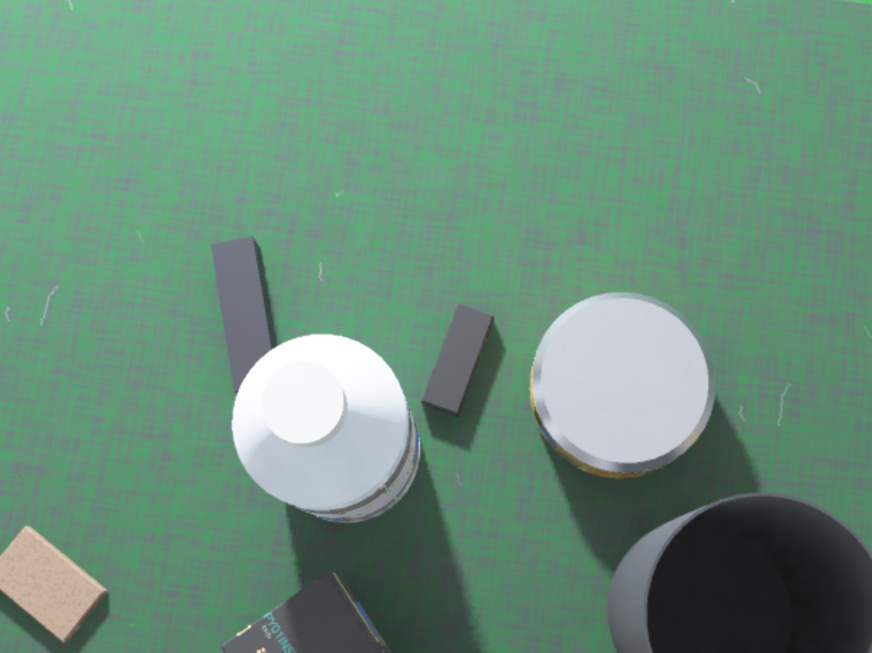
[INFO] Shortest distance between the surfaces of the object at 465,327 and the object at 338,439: 0.7 cm
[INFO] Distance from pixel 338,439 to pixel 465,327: 14.4 cm
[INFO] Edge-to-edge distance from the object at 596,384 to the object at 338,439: 5.6 cm
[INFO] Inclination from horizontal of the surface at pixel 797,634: 88°
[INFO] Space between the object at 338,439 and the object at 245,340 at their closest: 0.9 cm
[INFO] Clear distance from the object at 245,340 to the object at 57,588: 10.9 cm
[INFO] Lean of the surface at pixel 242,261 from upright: 90°
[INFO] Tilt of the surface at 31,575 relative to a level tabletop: 0°
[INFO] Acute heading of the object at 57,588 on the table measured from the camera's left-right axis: 37°
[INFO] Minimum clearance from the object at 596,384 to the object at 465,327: 2.6 cm
